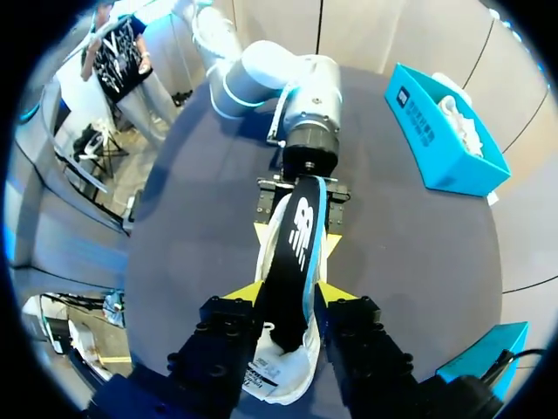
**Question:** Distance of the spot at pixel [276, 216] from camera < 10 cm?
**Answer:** nope

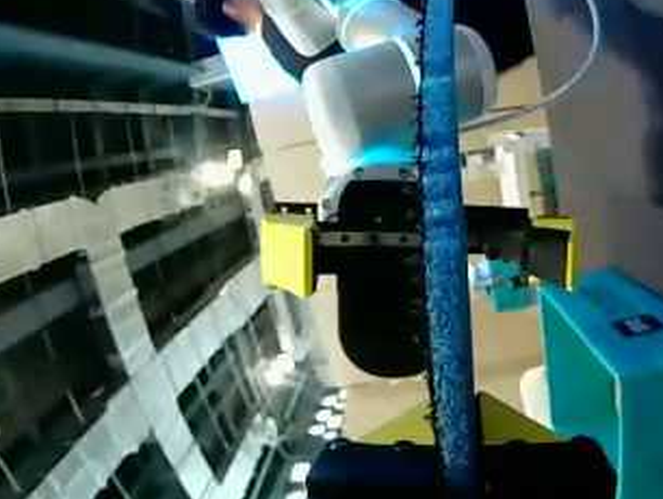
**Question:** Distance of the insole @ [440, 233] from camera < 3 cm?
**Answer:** nope

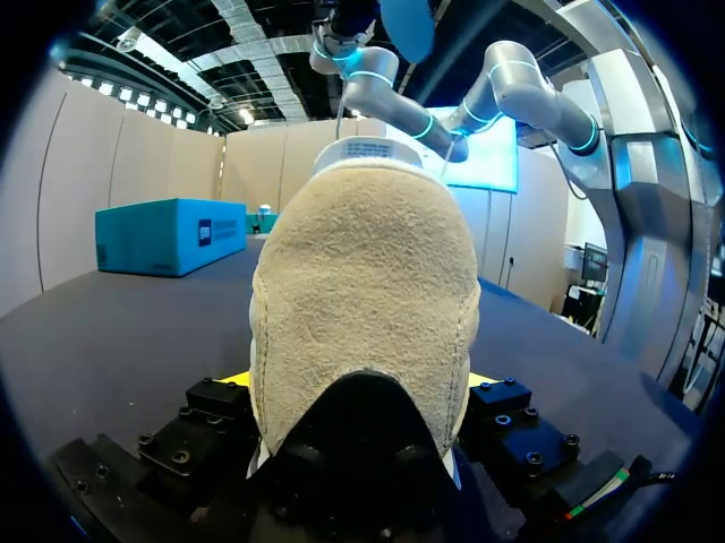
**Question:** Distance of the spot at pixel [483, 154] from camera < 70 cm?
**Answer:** nope

